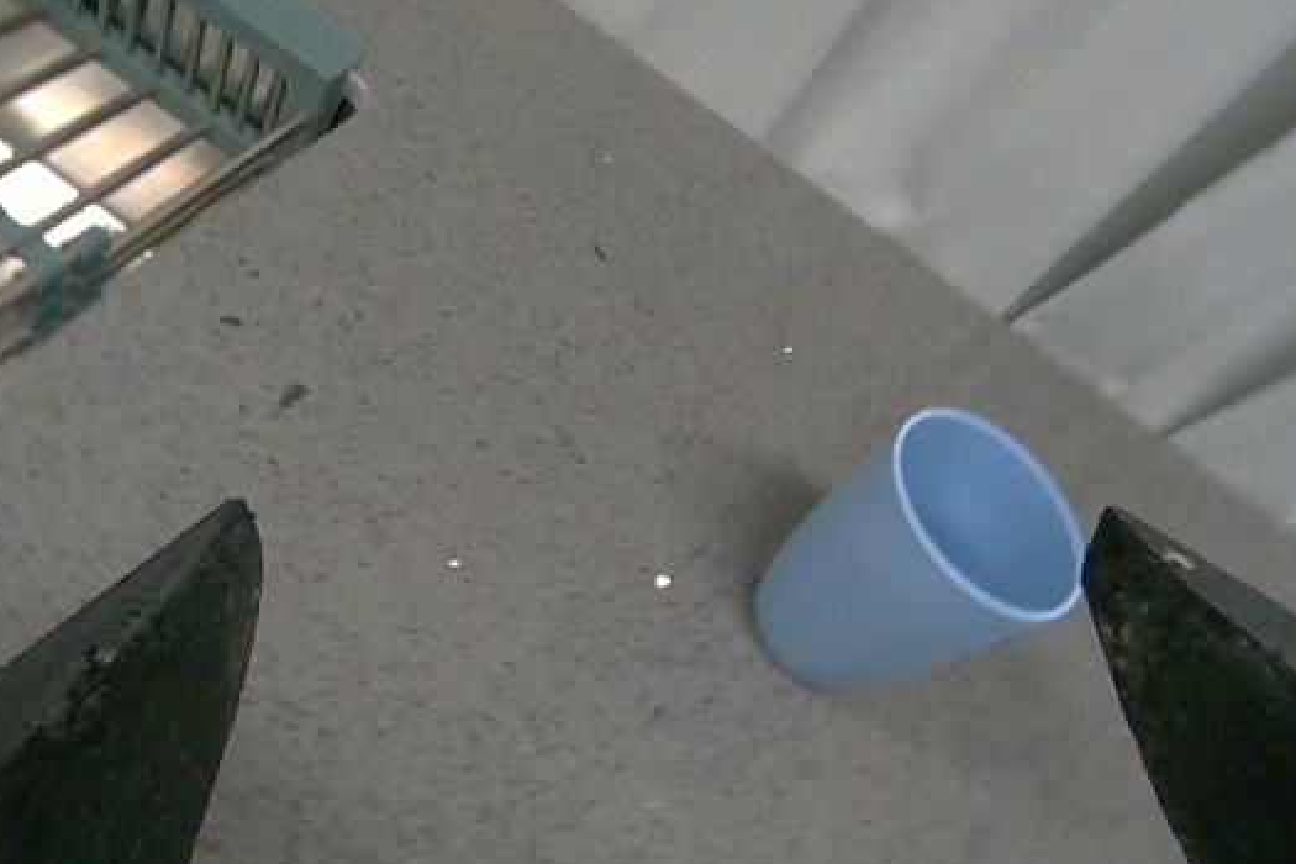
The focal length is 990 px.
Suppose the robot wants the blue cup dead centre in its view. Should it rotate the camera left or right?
Right.
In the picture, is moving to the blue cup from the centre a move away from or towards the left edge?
Away from.
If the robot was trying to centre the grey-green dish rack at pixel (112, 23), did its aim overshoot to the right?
Yes.
